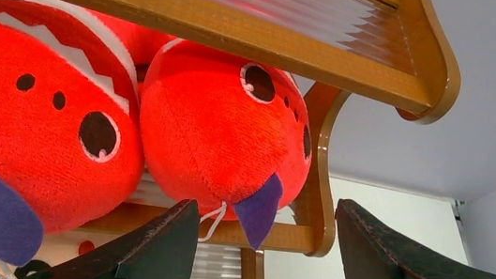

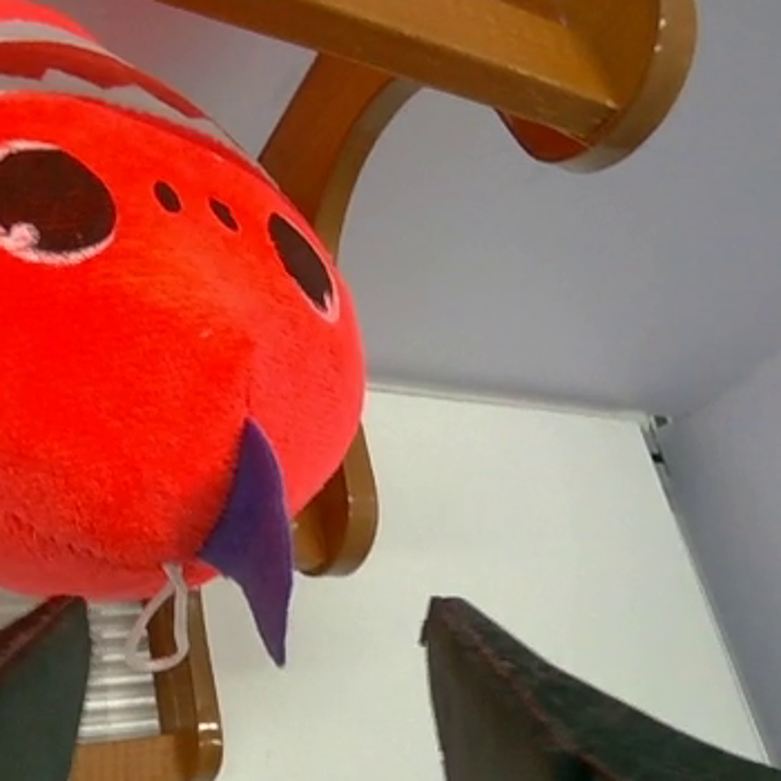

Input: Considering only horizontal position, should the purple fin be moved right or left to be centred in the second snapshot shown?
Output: Right
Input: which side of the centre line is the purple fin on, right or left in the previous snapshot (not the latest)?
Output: Left
